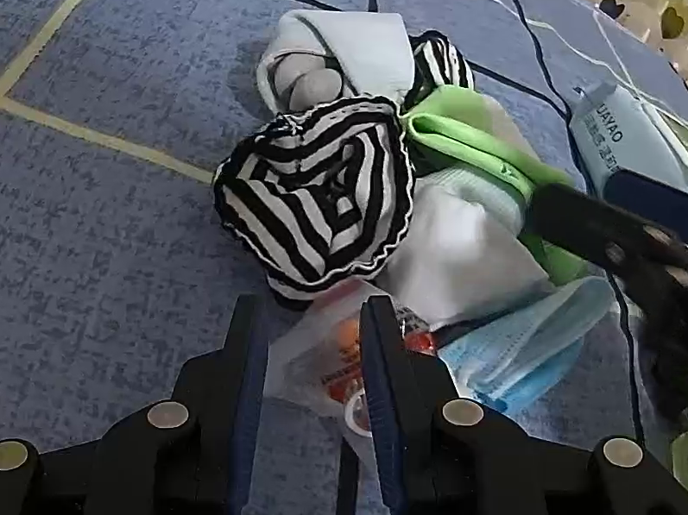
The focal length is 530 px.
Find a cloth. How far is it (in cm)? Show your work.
Location: (313, 192)
Edges: (295, 115), (338, 282)
Apparent span = √((338 - 295)² + (282 - 115)²) = 172 px
True span ≈ 5.3 cm
Distance = focal length · true span / apparent span = 530 · 5.3 / 172 = 16.3 cm
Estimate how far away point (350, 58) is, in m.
0.197
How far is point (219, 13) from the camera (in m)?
0.249
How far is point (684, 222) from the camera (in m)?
0.181
